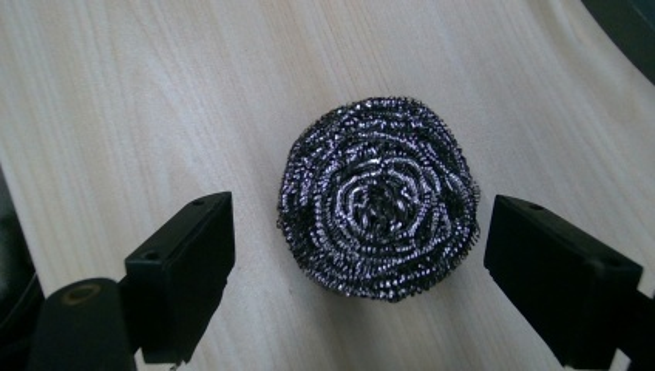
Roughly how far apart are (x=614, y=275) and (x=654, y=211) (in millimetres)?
88

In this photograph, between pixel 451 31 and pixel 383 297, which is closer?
pixel 383 297

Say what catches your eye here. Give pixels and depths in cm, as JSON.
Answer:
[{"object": "steel wool scourer", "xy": [379, 197], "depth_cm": 8.8}]

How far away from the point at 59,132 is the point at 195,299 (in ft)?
0.380

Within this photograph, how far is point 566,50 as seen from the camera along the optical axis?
0.124 meters

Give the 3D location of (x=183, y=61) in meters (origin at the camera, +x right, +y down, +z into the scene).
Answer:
(-0.058, -0.050, 0.136)

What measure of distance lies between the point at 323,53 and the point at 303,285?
0.090 meters

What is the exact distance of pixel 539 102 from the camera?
12.4cm

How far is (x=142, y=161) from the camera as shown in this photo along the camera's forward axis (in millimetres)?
135

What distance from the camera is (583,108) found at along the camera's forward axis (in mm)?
122

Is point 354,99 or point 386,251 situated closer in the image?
point 386,251

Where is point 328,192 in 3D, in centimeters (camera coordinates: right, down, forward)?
(0.0, 0.2, 9.1)

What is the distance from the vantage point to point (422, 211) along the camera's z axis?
0.088 m

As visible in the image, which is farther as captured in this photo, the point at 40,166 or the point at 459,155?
the point at 40,166

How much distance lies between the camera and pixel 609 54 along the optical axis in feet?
0.401

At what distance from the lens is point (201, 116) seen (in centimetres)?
13.4

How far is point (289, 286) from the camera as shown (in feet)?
0.422

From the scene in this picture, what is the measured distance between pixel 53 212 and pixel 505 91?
18.6 centimetres
